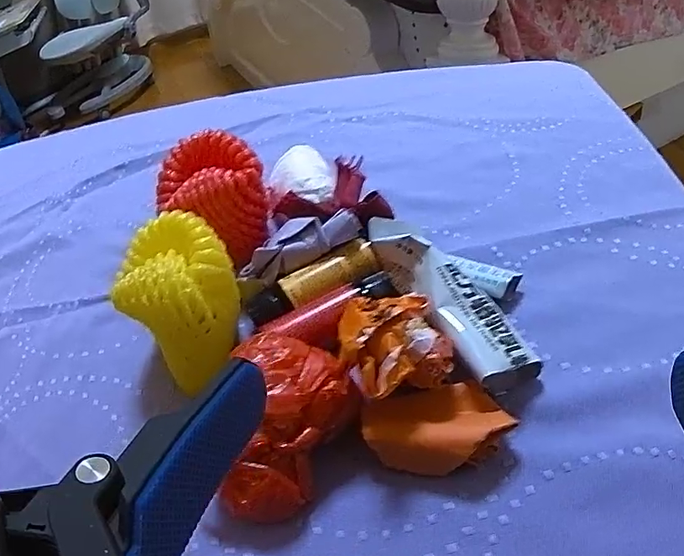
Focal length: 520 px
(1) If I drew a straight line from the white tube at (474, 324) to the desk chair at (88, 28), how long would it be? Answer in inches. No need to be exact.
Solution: 98 in
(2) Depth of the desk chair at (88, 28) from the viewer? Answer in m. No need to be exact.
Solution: 2.02 m
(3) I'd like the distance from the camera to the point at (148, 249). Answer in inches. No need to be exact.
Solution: 9 in
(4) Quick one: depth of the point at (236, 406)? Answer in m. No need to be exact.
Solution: 0.11 m
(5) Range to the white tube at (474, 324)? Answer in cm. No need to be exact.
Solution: 20 cm
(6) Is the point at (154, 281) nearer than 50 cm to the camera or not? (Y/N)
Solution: Y
